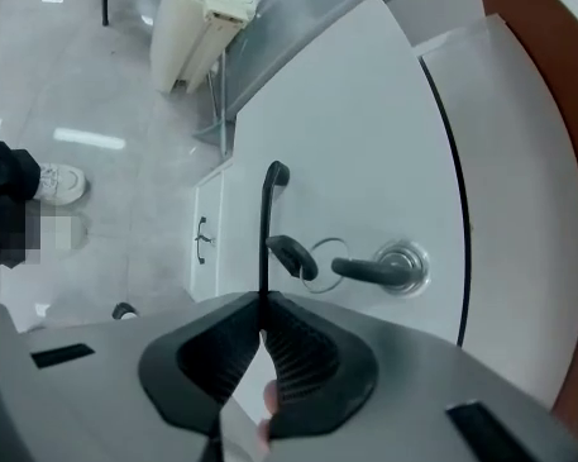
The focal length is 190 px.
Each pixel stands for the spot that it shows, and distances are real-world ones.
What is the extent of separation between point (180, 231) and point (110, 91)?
57.6 centimetres

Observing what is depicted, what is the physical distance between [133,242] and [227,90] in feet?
2.115

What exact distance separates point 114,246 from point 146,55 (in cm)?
74.2

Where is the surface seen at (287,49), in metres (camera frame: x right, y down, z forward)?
(0.010, -0.424, 0.334)

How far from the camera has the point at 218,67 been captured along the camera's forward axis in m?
0.590

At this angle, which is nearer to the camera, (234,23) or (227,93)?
(234,23)

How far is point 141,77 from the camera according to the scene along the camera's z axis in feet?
1.433

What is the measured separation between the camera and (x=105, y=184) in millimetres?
432

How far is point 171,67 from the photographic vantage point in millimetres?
400

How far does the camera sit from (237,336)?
8.7 centimetres

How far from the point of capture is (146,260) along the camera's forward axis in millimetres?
543

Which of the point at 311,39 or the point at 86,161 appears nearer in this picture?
the point at 311,39

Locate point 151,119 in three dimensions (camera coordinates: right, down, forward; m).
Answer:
(-0.485, -0.382, 0.497)

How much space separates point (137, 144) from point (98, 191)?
0.674 feet

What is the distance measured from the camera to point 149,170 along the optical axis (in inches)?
20.58

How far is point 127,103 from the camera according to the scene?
0.429 m

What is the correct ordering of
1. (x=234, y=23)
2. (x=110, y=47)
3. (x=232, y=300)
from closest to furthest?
1. (x=232, y=300)
2. (x=234, y=23)
3. (x=110, y=47)

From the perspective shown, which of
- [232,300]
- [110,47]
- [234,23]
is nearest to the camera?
[232,300]

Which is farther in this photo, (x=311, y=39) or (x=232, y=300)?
(x=311, y=39)

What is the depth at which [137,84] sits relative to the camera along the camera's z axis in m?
0.434

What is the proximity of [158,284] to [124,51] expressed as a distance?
90.6 centimetres

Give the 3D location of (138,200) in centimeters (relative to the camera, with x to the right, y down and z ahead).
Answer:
(-49.1, -8.4, 51.0)

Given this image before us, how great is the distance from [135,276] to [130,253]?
8.0 cm
